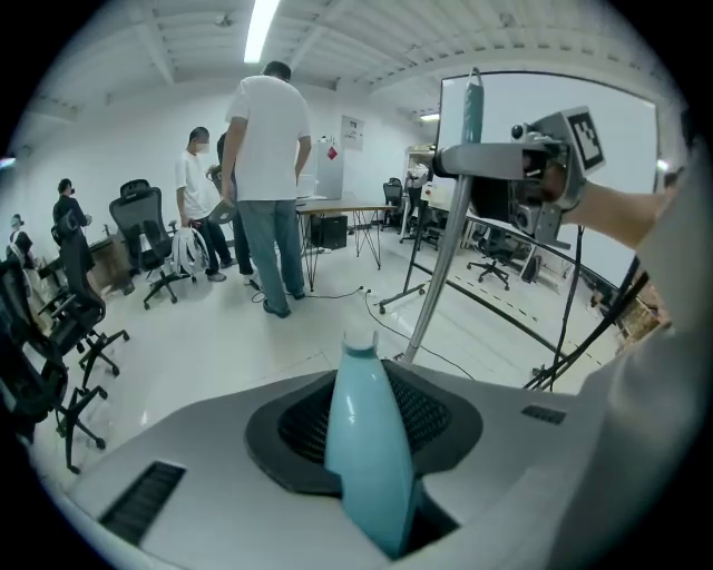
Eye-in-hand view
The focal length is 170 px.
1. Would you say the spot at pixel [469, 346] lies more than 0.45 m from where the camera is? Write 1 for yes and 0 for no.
1
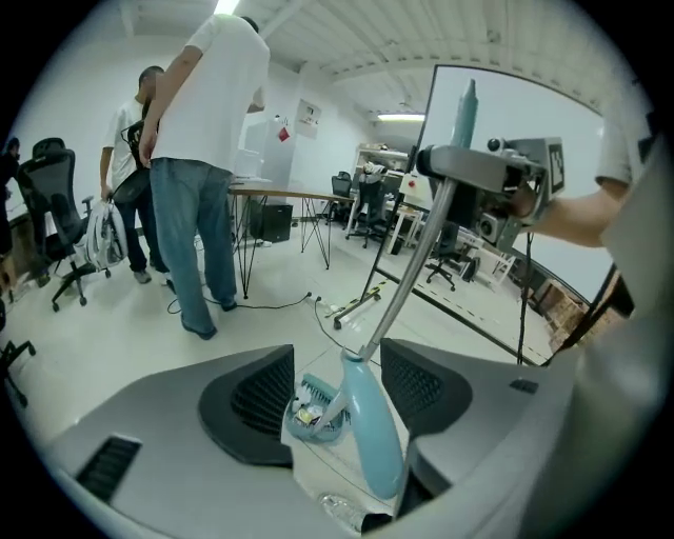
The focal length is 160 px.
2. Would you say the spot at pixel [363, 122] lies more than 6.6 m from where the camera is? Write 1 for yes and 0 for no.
0
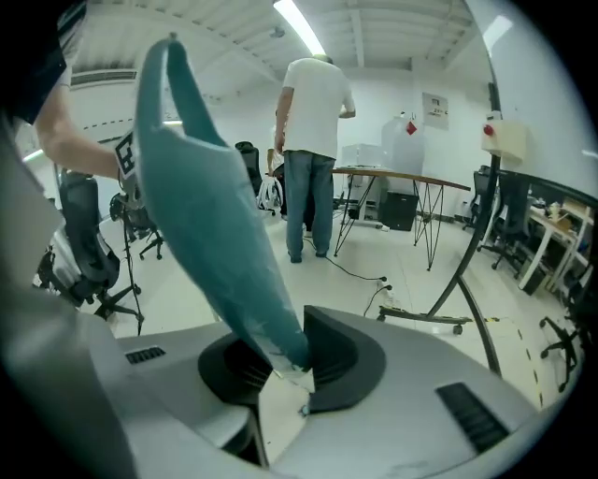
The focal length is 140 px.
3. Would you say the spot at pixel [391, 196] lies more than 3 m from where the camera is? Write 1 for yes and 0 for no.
0
